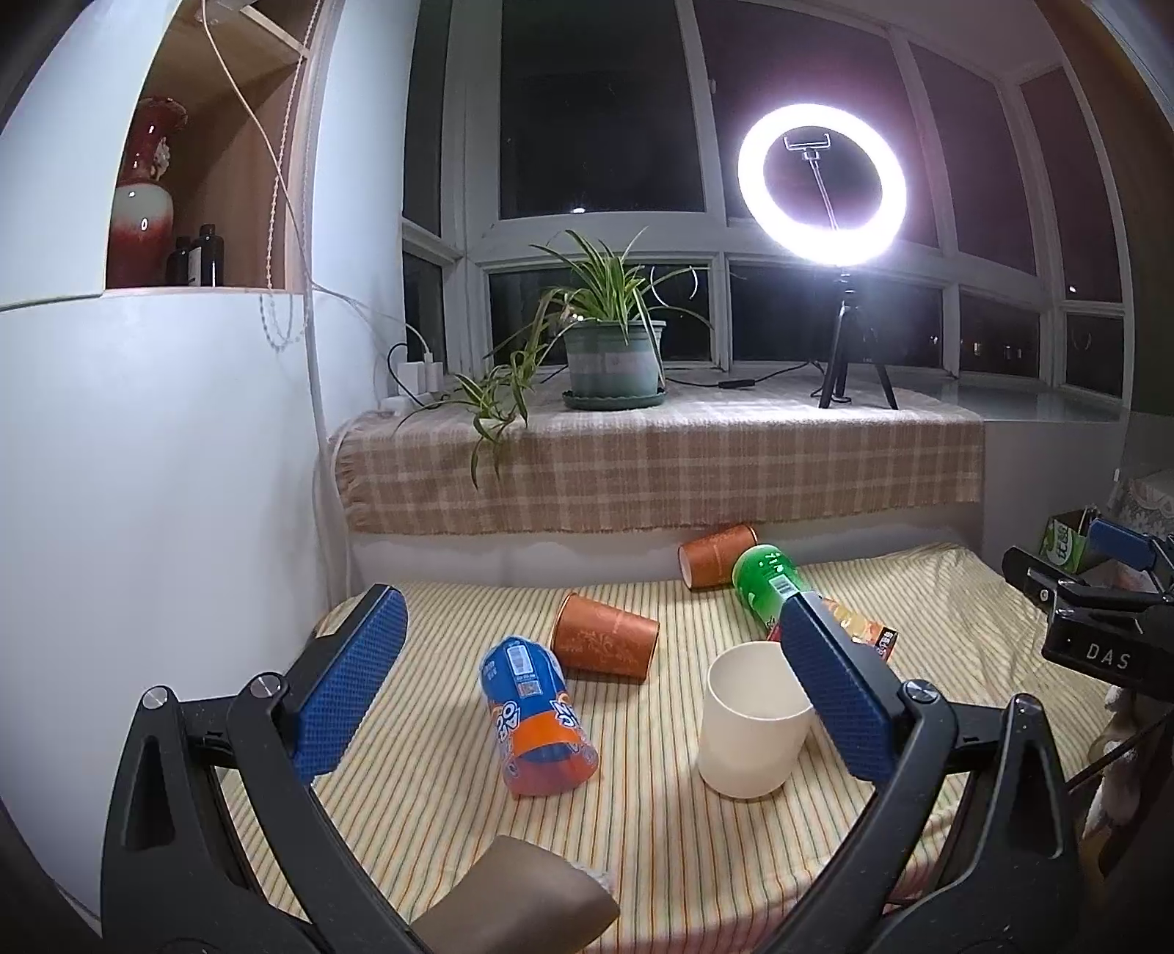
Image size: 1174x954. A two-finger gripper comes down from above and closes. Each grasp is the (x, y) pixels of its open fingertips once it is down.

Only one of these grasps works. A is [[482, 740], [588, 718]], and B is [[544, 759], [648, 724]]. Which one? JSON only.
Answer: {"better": "A", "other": "finger_hits_object"}

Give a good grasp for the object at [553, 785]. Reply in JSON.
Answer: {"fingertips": [[478, 724], [583, 699]]}

